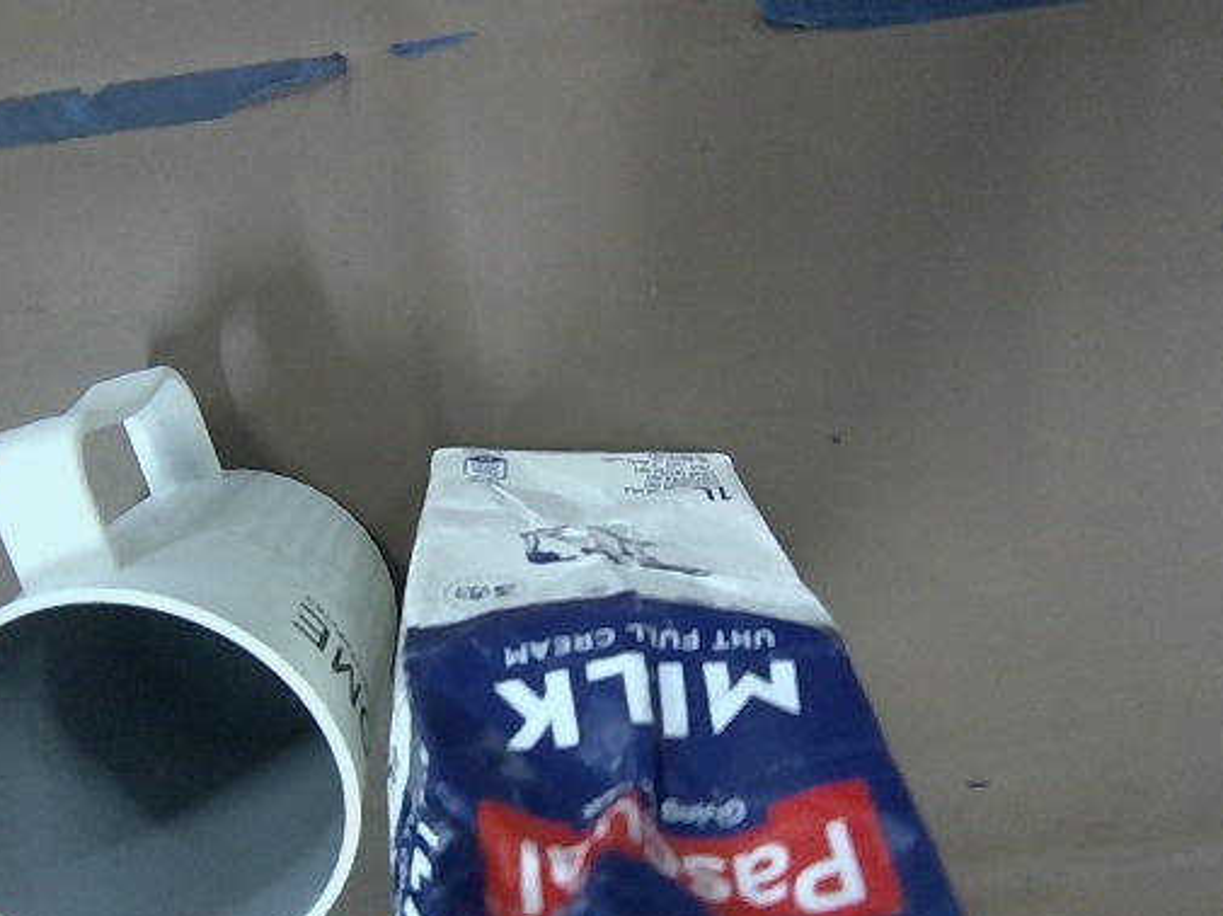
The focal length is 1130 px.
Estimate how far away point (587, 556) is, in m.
0.190
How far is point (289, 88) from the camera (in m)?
0.242
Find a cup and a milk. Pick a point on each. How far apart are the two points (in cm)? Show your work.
Cup: pixel (151, 774), depth ≈ 25.9 cm
Milk: pixel (684, 800), depth ≈ 13.8 cm
Gap in the image plane ≈ 11.1 cm
Depth gap = 25.9 - 13.8 = 12.1 cm
Total distance = √(gap in the image plane² + depth gap²) = √(11.1² + 12.1²) = 16.4 cm
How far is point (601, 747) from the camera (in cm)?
14.4
